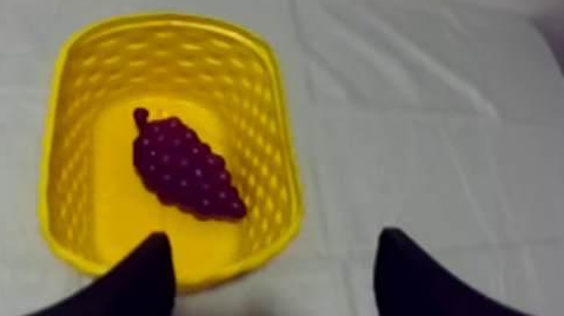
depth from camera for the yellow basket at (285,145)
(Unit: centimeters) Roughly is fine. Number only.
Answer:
34
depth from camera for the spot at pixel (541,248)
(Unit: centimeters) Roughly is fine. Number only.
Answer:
46
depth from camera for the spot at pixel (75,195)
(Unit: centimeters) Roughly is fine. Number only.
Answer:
33
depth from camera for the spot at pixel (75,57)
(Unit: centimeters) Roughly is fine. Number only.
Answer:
32
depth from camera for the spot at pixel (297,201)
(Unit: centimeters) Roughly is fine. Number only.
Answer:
31
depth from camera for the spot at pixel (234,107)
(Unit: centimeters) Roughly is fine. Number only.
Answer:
40
